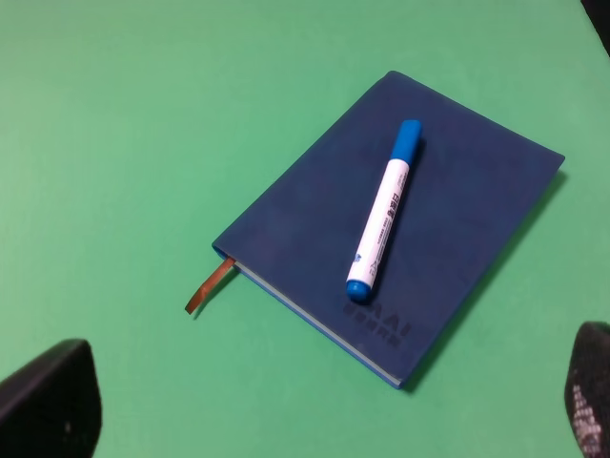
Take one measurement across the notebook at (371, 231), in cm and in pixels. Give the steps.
Actual size ≈ 15.2 cm
Edge pixels: (287, 170), (464, 298)
Size in pixels = √((464 - 287)² + (298 - 170)²) = 218 px
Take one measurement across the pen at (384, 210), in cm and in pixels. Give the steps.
Actual size ≈ 1.7 cm
Edge pixels: (372, 206), (396, 214)
Size in pixels = √((396 - 372)² + (214 - 206)²) = 25 px
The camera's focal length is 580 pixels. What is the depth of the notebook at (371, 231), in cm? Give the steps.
Depth = focal length × actual size / size in pixels = 580 × 15.2 / 218 = 40.4 cm
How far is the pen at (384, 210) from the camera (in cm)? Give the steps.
Depth = focal length × actual size / size in pixels = 580 × 1.7 / 25 = 39.4 cm
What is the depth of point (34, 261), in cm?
39.4
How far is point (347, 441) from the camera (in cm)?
33.3
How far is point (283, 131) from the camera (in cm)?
45.6
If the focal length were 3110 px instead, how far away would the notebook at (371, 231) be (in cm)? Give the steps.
Depth = focal length × actual size / size in pixels = 3110 × 15.2 / 218 = 216.8 cm
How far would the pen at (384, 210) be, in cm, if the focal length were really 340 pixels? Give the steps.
Depth = focal length × actual size / size in pixels = 340 × 1.7 / 25 = 23.1 cm
